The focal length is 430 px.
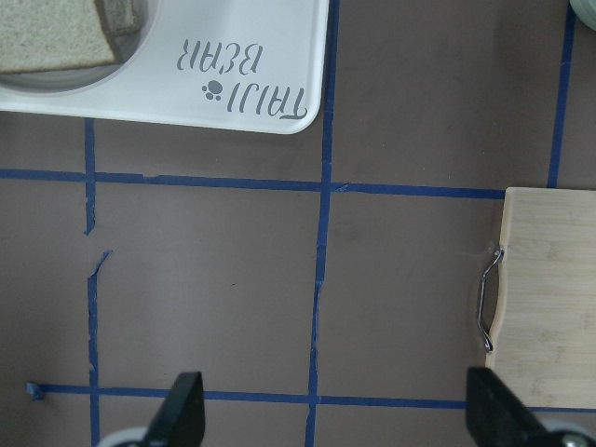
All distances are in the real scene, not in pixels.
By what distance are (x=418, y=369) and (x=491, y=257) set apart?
0.146 m

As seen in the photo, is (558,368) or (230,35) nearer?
(230,35)

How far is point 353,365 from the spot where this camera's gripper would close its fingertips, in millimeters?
337

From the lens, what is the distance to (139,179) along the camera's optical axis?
446 millimetres

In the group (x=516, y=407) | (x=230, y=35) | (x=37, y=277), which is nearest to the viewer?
(x=516, y=407)

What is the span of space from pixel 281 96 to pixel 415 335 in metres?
0.292

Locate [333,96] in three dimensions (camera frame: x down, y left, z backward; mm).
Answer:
(-128, -34, -437)

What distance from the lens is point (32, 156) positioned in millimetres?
442

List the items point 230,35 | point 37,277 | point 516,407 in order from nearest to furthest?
point 516,407, point 230,35, point 37,277

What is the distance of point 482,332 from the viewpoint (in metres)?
0.468

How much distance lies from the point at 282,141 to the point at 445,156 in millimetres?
169

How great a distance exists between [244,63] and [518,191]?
30.4 centimetres

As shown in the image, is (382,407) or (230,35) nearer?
(230,35)

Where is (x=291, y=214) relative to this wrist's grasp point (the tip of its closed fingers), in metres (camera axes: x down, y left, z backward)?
(-0.067, 0.021, -0.294)

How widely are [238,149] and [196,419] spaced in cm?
33.9

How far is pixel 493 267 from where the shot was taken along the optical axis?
0.462 meters

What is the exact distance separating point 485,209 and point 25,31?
47.2cm

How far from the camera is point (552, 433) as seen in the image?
0.353 ft

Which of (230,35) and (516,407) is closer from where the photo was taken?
(516,407)

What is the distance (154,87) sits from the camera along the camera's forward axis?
0.431 metres

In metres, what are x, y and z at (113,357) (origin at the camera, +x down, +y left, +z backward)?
(0.146, 0.204, -0.472)

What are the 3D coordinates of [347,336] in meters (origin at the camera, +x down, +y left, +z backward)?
(0.124, -0.052, -0.474)

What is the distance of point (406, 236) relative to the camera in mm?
458

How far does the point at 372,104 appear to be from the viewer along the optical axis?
439 millimetres

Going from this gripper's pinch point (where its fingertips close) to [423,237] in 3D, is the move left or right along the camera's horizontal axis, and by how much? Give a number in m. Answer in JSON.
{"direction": "right", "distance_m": 0.119}

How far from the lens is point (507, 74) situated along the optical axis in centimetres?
43.5

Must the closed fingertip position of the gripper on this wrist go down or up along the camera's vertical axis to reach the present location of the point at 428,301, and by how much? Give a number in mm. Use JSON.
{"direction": "down", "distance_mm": 26}
